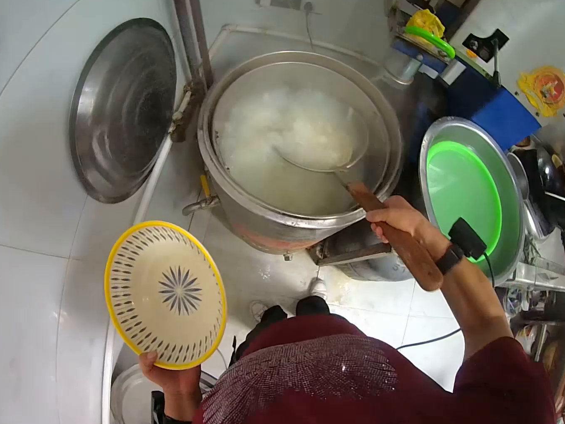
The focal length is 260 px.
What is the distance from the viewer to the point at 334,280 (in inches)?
51.03

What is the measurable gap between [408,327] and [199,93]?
156.8cm

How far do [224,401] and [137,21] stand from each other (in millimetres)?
675

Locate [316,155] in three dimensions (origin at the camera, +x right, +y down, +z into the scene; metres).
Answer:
(0.089, -0.146, 0.657)

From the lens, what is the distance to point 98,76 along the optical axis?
1.057 feet

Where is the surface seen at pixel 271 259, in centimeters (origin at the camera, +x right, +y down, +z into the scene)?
(-5.4, 23.5, 126.2)

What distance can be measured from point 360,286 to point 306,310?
1.422 ft

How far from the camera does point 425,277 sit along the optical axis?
292 mm

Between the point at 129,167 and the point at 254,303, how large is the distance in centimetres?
93.1

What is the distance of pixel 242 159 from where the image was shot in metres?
0.655

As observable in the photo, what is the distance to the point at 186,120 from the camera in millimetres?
719

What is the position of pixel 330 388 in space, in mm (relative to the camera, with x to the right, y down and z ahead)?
(45, 157, 187)

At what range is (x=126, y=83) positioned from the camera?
15.50 inches

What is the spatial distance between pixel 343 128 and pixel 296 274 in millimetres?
818

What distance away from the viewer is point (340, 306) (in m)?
1.222

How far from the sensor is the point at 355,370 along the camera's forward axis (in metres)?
0.204

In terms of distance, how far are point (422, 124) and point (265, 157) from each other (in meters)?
0.464

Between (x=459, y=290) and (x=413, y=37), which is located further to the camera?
(x=413, y=37)

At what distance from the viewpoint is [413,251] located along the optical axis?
1.069 feet
